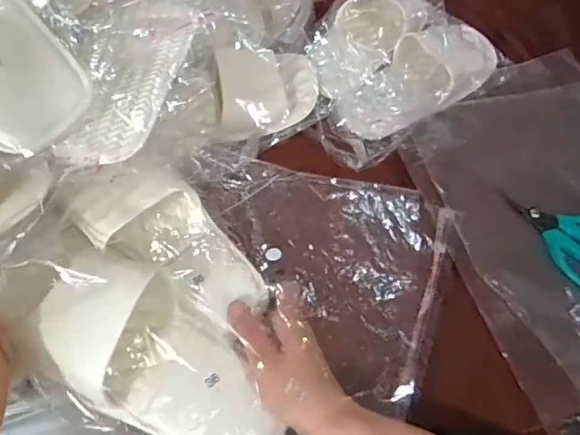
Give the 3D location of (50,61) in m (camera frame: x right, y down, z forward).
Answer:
(-0.177, -0.115, 0.341)

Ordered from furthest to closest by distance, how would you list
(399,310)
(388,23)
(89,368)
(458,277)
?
(388,23) → (458,277) → (399,310) → (89,368)

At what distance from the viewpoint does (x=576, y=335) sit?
1.478 ft

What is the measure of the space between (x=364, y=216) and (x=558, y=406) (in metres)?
0.222

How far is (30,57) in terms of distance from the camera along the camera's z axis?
0.338 meters

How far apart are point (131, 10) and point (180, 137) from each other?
0.437 ft

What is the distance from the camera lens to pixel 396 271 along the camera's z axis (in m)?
0.443

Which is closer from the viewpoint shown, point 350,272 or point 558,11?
point 350,272

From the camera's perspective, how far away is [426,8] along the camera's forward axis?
617mm

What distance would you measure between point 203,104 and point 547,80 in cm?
45.1

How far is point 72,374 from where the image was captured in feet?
1.059

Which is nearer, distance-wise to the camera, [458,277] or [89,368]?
[89,368]

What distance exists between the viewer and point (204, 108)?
511 millimetres

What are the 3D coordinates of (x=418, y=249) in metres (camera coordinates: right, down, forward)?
(0.111, 0.027, 0.439)

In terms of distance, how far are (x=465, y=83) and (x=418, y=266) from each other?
247mm

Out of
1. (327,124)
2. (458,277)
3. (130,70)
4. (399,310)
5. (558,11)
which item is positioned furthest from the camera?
(558,11)

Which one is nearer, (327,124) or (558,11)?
(327,124)

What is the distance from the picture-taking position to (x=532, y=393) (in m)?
0.439

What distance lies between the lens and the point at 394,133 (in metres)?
0.536

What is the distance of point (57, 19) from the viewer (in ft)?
1.132

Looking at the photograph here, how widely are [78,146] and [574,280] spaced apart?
1.544 ft

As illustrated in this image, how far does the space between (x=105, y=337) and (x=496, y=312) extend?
1.121 feet

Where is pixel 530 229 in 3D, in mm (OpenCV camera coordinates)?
(246, 10, 521)
